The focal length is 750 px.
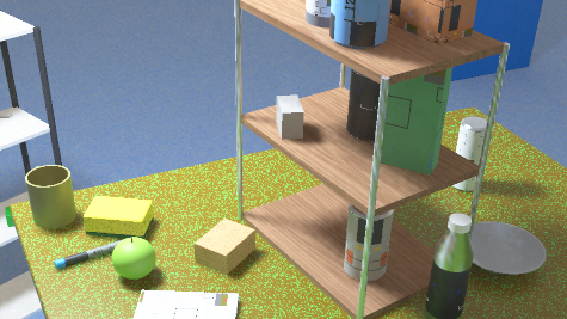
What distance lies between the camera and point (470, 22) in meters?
0.997

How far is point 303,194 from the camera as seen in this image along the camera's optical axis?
1356mm

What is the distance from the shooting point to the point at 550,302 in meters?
1.125

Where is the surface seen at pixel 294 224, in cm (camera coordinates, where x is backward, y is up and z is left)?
(-127.4, -11.0, -1.8)

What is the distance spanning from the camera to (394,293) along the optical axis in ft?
3.675

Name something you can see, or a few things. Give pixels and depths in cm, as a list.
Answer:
- can [357,244]: 111.0 cm
- bottle [450,273]: 102.2 cm
- marker [86,255]: 118.4 cm

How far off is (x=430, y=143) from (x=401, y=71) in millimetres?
170

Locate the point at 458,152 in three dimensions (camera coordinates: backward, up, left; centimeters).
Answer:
(-137.0, 1.3, -32.1)

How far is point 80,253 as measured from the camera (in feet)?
3.881

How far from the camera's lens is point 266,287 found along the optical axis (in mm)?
1144

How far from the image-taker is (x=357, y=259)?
1.123 metres

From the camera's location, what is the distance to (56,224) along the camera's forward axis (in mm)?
1262

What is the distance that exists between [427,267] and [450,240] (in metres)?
0.177

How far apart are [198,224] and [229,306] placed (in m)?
0.234
